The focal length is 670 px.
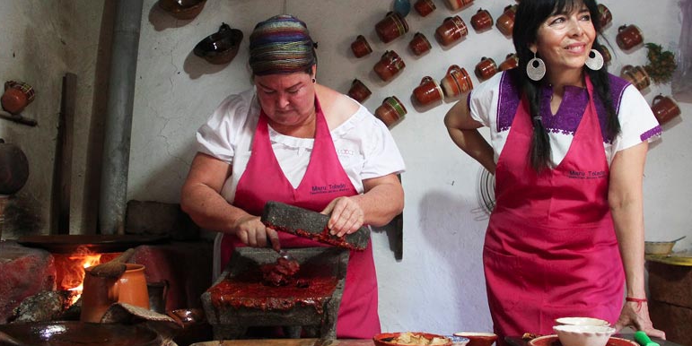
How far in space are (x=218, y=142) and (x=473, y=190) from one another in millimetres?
1928

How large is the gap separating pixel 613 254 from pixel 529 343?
99cm

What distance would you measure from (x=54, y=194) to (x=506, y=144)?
2533mm

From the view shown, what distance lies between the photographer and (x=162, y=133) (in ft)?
13.3

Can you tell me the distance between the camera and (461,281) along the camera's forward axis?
4061 millimetres

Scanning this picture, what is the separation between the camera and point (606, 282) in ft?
8.27

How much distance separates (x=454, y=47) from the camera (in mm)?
4078

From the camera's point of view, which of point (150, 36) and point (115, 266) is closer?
point (115, 266)

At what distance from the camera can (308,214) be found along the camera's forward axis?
208cm

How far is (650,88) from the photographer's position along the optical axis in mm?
4156

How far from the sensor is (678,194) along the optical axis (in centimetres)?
419

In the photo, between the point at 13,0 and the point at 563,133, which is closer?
the point at 563,133

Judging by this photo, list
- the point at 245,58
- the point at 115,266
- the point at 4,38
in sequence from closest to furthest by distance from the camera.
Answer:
1. the point at 115,266
2. the point at 4,38
3. the point at 245,58

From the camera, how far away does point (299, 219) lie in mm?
2053

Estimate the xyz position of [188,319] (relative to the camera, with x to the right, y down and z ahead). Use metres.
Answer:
(-0.46, 0.43, 1.97)

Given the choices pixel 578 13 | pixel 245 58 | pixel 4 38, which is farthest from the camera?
pixel 245 58

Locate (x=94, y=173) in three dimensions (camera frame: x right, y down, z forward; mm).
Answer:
(-1518, 3, 4047)

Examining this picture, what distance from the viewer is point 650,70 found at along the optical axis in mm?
4093

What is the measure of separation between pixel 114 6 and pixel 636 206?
321 centimetres

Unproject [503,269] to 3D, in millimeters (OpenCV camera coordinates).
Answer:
(621, 379, 2655)

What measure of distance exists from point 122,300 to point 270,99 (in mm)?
970

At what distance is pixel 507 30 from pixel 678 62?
105cm

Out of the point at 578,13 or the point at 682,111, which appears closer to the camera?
the point at 578,13
